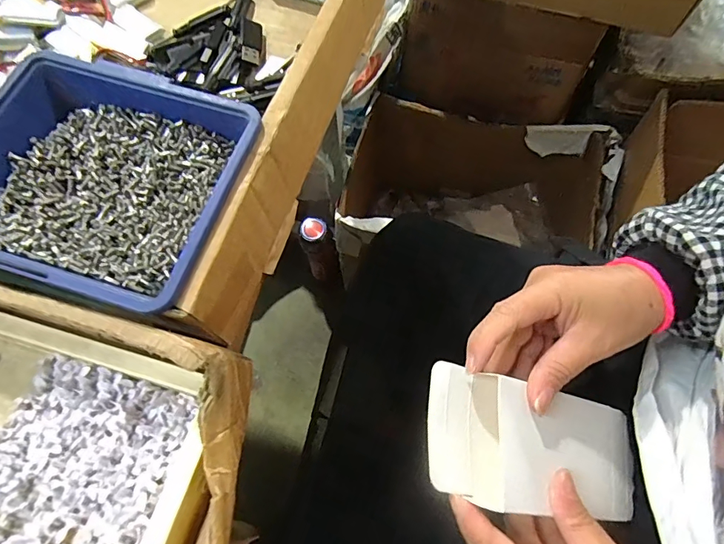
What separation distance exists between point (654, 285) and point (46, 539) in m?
0.34

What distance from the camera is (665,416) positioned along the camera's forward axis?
11.68 inches

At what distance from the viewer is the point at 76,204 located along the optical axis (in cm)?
24.1

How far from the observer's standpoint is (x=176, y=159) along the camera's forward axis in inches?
9.74

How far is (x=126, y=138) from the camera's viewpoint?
0.25 m

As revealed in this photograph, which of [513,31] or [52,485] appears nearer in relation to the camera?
[52,485]

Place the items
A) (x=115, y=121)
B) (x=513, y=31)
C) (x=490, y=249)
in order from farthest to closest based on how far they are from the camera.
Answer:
(x=513, y=31), (x=490, y=249), (x=115, y=121)

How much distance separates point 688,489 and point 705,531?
0.074ft

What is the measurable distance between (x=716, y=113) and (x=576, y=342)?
0.61m

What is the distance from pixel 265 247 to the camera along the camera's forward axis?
0.841 ft

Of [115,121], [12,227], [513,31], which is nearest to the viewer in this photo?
[12,227]

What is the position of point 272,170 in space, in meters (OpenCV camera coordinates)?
(-0.049, -0.056, 0.240)

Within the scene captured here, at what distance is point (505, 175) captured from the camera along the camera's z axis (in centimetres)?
82.7

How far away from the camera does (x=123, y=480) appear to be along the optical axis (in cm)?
20.4

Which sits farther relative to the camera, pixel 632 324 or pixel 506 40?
pixel 506 40

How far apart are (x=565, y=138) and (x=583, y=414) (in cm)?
63.1

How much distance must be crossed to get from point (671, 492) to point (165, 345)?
309 millimetres

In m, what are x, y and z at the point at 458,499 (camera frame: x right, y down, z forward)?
(0.051, 0.120, 0.232)

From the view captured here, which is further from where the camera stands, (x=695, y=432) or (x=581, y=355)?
(x=695, y=432)

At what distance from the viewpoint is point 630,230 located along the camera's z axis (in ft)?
0.98

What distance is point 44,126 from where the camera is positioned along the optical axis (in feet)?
0.82

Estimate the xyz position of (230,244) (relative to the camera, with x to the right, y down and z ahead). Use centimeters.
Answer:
(-6.5, -1.3, 21.7)

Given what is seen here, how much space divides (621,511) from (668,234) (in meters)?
0.18
